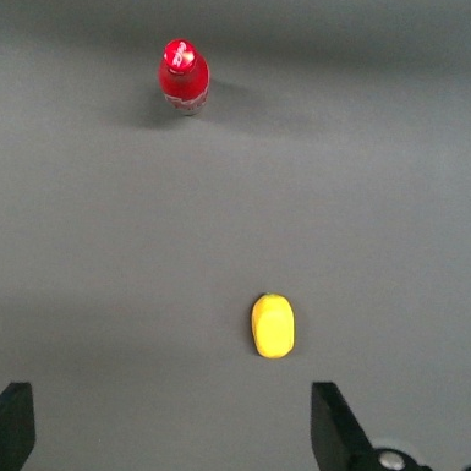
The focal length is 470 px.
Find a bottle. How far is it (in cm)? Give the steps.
Location: (184, 72)
Endpoints: (158, 77), (208, 77)
Apparent size = 208 - 158 = 50 px
Actual size ~ 4.8 cm
Distance from the camera = focal length * actual size / apparent size = 470 * 4.8 / 50 = 45.1 cm
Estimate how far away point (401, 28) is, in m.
0.57
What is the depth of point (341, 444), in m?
0.10
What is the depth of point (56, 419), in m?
0.62
